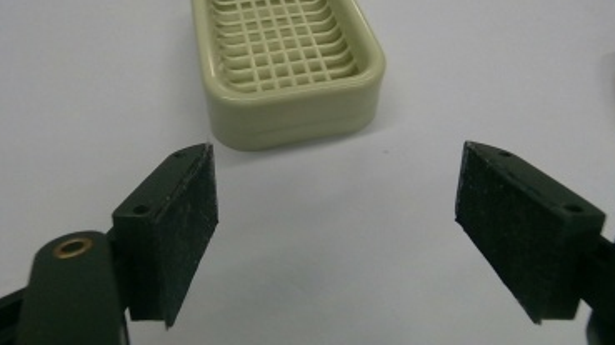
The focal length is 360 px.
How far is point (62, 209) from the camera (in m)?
0.16
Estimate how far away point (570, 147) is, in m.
0.18
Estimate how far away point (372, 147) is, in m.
0.18
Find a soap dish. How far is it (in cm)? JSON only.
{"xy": [284, 45], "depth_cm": 19.6}
